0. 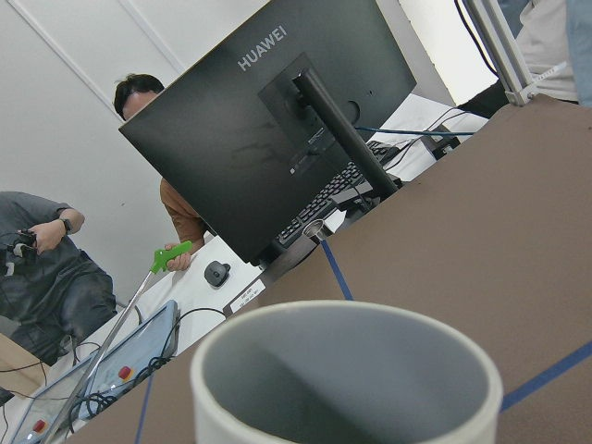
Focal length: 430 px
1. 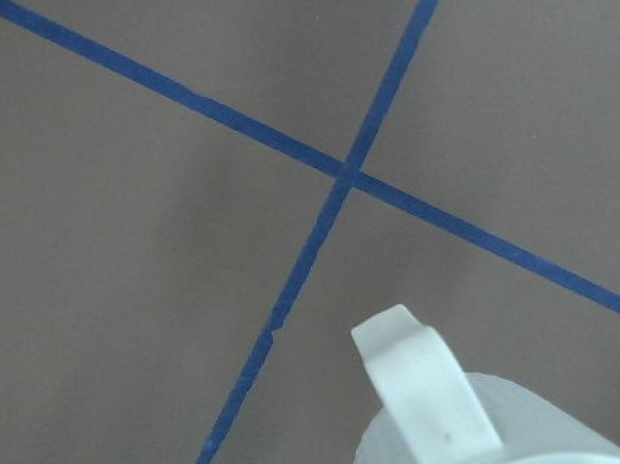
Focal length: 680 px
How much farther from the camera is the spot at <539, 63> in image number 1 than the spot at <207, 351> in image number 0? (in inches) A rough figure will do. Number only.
9
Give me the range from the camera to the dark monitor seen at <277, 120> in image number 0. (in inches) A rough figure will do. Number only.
30
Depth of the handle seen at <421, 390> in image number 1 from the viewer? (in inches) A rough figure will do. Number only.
6
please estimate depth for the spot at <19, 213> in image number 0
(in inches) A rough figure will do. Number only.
69
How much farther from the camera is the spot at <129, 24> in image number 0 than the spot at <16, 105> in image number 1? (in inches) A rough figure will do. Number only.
74
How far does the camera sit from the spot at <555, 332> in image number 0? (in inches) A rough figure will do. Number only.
15
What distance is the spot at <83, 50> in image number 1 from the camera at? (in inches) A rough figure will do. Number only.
14
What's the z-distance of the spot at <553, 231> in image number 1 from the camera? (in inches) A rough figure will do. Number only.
15
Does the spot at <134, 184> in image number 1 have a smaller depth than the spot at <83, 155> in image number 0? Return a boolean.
True
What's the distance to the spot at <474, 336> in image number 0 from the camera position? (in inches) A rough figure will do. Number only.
16
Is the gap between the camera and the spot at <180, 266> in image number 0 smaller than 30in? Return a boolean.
False
